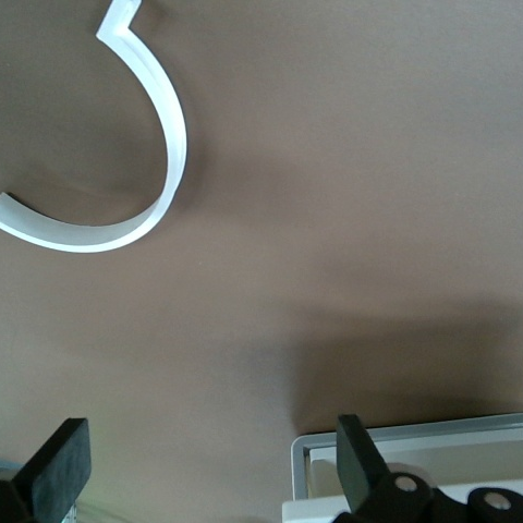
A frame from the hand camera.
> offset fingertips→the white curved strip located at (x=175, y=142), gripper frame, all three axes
3.0 cm left / 13.0 cm up / 10.7 cm forward
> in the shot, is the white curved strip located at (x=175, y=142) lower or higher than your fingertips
higher
